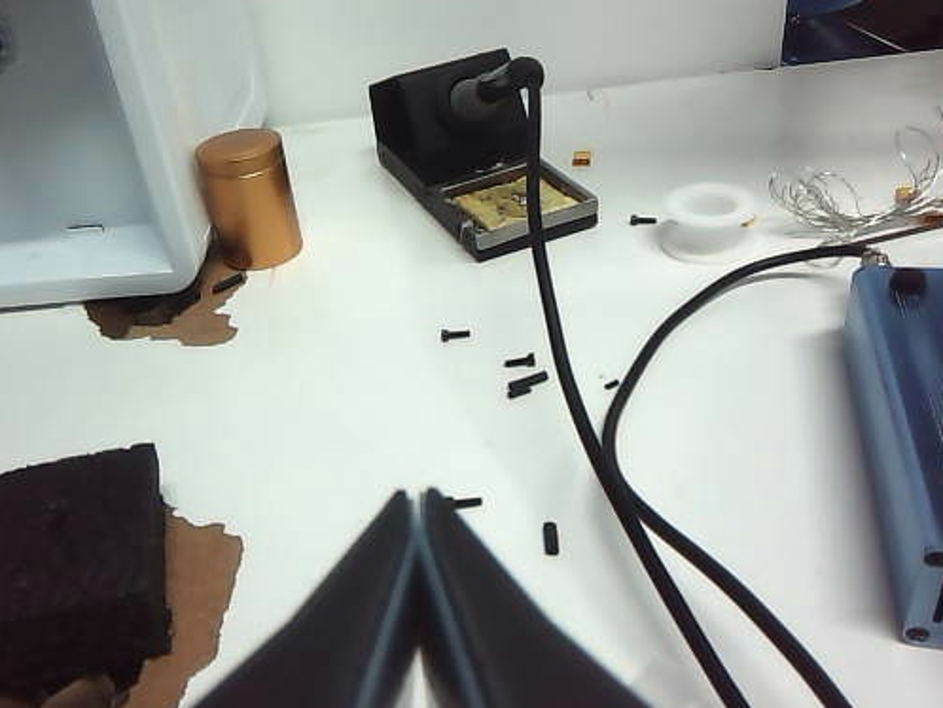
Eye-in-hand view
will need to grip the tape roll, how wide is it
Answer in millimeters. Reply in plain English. Around 37 millimetres across.
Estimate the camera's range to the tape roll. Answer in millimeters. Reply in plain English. 417 millimetres from the camera.
